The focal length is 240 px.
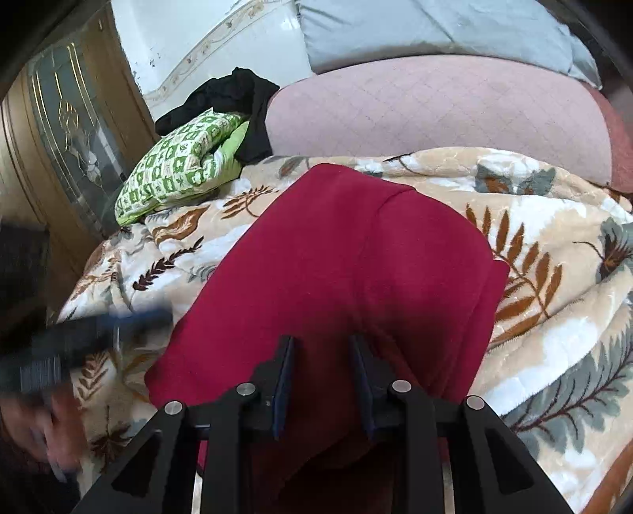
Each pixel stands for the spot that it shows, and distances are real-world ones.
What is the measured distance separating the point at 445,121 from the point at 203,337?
0.366m

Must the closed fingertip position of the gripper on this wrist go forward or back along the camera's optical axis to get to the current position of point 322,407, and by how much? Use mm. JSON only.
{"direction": "back", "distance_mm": 29}

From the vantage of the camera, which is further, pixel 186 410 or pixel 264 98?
pixel 264 98

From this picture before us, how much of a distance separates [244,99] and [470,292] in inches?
23.38

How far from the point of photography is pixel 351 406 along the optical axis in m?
0.099

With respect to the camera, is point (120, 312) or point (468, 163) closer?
point (468, 163)

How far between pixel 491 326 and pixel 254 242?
0.528 feet

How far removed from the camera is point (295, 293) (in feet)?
0.436

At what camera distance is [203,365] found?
0.128m

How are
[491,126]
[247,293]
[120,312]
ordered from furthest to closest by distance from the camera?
[120,312]
[491,126]
[247,293]

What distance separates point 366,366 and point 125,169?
4.543 feet

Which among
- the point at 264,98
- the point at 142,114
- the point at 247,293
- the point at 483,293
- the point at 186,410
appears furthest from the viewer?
the point at 142,114

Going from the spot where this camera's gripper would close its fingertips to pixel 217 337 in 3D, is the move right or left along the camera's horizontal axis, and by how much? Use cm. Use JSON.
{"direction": "left", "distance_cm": 6.1}

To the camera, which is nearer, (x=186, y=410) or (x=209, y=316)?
(x=186, y=410)

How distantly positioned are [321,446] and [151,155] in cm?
68.6

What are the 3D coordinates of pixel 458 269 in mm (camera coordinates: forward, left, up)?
(115, -75, 6)

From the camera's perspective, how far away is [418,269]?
0.117 metres

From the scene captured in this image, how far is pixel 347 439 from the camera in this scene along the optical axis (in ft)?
0.309

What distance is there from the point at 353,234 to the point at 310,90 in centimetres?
38.9

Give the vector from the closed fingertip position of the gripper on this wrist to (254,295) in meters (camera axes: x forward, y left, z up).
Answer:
(0.011, 0.038, 0.027)

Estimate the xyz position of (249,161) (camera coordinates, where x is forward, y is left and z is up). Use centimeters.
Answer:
(45.5, 14.4, 24.9)

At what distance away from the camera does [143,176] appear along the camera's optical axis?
18.26 inches

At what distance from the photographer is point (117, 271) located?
403mm

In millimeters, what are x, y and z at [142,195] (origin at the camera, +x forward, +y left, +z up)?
(495, 465, 223)

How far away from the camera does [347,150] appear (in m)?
0.347

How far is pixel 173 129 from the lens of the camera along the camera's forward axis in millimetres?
489

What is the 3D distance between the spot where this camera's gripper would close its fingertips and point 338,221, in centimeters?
7.8
